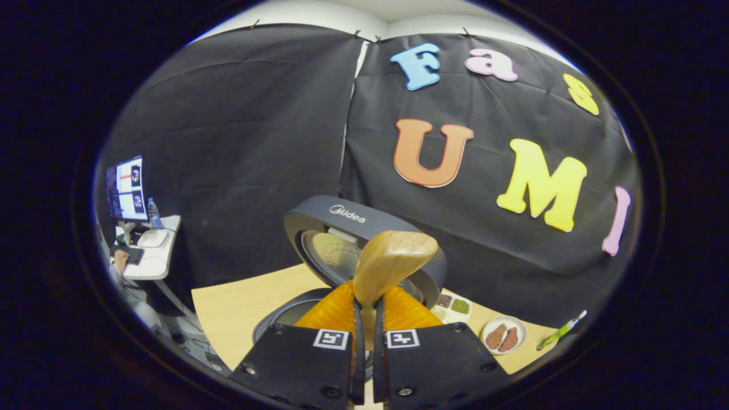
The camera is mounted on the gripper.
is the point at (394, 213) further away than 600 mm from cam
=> Yes
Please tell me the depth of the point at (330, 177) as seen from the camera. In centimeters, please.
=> Approx. 94.6 cm
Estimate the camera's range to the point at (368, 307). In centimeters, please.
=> Approx. 10.6 cm
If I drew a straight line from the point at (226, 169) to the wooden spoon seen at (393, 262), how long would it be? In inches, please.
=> Approx. 42.7 in
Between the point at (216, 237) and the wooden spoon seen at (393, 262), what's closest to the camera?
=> The wooden spoon seen at (393, 262)
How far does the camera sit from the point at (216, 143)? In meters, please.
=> Approx. 0.676 m
